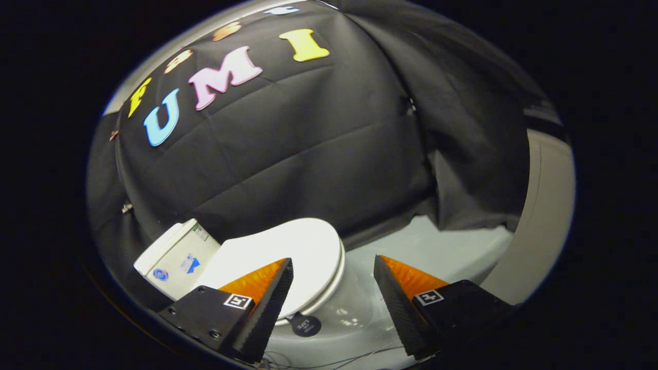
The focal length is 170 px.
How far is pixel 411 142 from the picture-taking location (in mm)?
753

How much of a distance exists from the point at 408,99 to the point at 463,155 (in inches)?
16.38

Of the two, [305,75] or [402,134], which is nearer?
[305,75]

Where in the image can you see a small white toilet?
[339,313]

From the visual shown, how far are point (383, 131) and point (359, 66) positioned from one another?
1.307 feet

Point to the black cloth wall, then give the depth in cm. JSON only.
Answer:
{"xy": [308, 154], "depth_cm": 69.2}

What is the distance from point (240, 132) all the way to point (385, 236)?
37.54 inches

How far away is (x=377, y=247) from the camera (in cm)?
84.5

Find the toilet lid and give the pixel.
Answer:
[288,252]

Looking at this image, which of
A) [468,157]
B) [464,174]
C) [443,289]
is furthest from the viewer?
[464,174]

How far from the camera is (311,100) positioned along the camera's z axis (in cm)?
61.0

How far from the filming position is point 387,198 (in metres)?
0.844

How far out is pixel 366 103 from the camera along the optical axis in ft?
2.128

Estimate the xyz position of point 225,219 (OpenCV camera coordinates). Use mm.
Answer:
(-536, 157, 714)

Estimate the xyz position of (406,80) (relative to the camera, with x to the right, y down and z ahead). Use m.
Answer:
(0.353, -0.615, 0.579)

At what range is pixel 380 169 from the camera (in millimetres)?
775

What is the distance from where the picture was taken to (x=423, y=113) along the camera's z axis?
640mm

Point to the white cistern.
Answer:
(175, 257)

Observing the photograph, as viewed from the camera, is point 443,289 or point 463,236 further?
point 463,236

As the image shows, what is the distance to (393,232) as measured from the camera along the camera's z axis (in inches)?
35.62

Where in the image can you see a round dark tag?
[305,325]

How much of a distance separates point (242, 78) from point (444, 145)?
100.2cm
